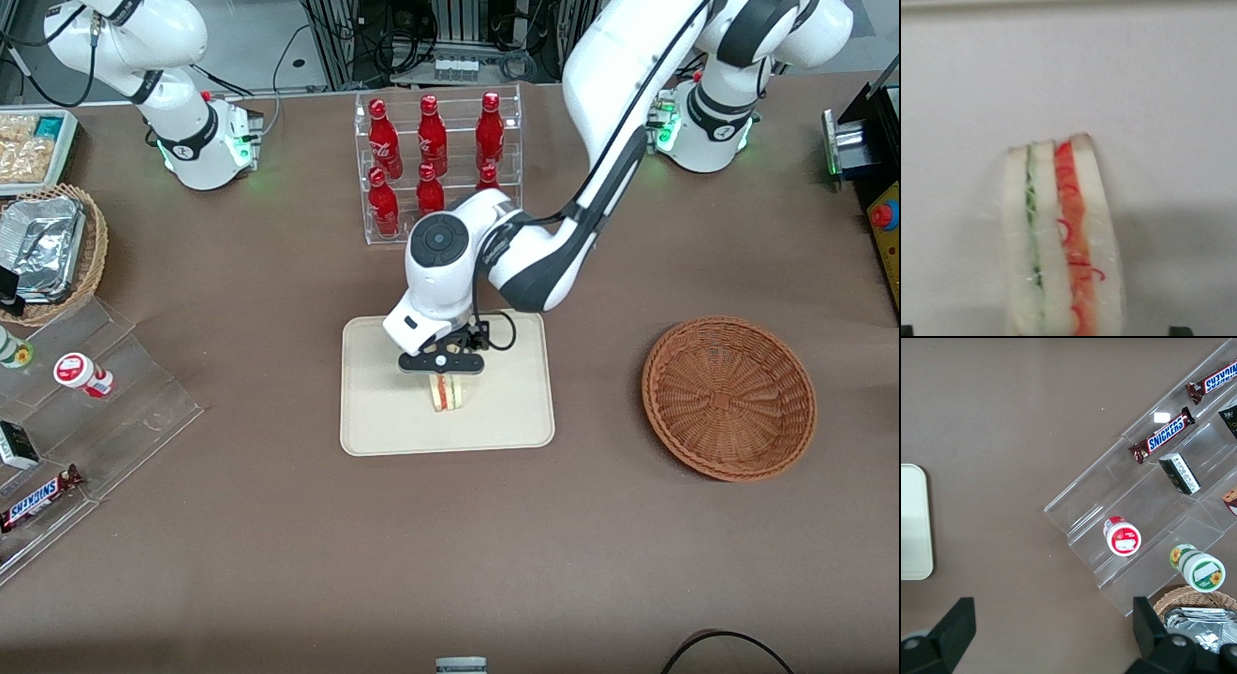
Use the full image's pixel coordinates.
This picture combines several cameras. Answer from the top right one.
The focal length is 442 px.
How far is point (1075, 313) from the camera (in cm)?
18.0
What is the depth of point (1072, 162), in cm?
22.7
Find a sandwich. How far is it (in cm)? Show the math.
Position in the image: (1058, 290)
Edges: (1007, 301), (1124, 294)
Size in the image = √((1124 − 1007)² + (301 − 294)²) = 117 px
Real size ≈ 5.0 cm
Distance = focal length × real size ÷ size in the image = 442 × 5.0 ÷ 117 = 18.9 cm
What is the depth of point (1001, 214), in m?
0.251
